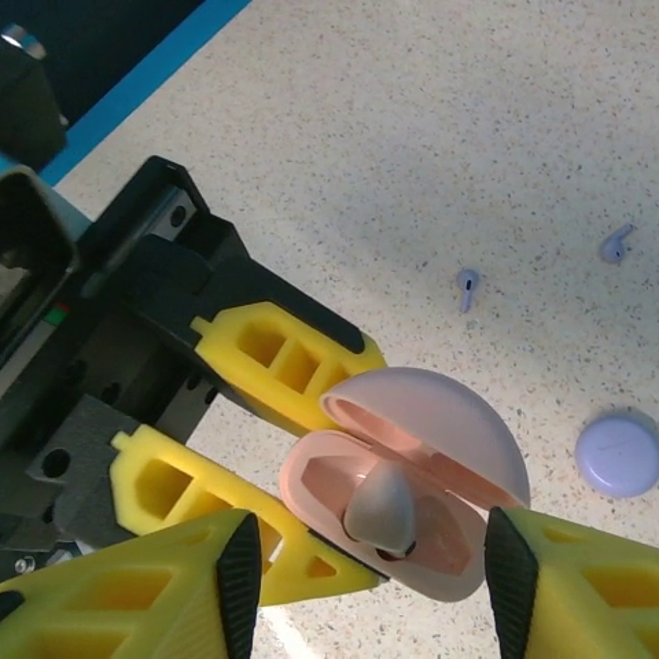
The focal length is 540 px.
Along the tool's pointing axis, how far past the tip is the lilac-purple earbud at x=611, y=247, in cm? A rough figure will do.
~30 centimeters
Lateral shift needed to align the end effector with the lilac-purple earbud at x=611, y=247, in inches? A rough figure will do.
right 7 inches
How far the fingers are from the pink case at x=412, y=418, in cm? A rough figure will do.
~2 centimeters
